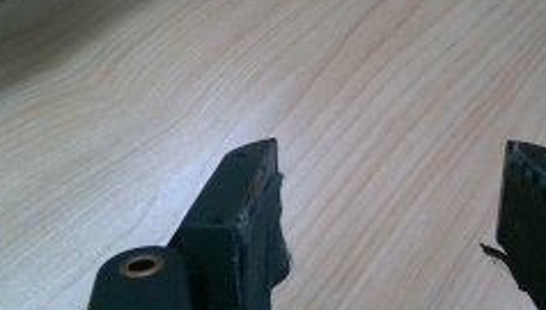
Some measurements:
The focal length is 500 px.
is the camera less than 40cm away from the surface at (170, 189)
Yes

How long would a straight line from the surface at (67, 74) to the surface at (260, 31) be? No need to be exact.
About 8cm

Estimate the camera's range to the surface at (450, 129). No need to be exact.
About 22cm

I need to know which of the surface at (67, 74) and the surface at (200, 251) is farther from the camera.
The surface at (67, 74)

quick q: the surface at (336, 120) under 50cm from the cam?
Yes

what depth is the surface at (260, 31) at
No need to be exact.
About 23cm

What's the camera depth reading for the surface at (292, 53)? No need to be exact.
About 22cm

